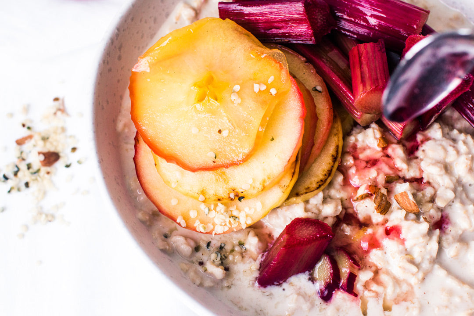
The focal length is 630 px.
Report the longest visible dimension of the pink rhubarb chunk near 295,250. 37 mm
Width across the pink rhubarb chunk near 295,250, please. 19 mm
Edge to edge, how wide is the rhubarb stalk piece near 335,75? 12 mm
